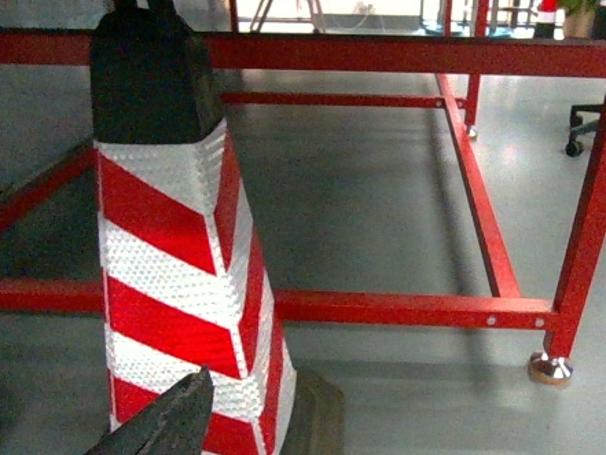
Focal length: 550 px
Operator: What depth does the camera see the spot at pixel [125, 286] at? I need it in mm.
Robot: 595 mm
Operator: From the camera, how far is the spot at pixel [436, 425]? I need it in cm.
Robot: 85.8 cm
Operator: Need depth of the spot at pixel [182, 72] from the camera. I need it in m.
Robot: 0.524 m
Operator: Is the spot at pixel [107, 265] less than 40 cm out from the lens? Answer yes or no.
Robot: No
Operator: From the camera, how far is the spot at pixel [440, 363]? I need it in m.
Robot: 0.988 m
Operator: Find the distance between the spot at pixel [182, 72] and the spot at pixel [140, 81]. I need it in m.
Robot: 0.038 m
